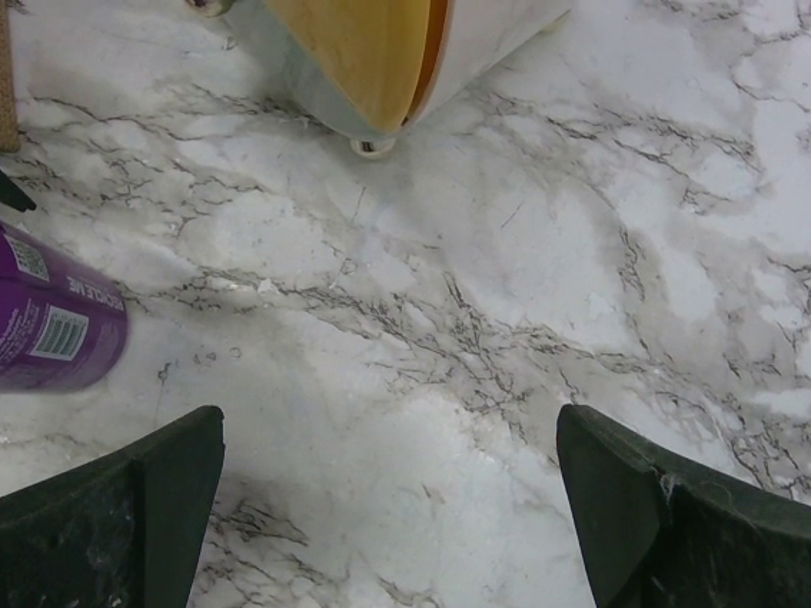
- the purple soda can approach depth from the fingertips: 5.5 cm
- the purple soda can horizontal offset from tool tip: 12.6 cm to the left
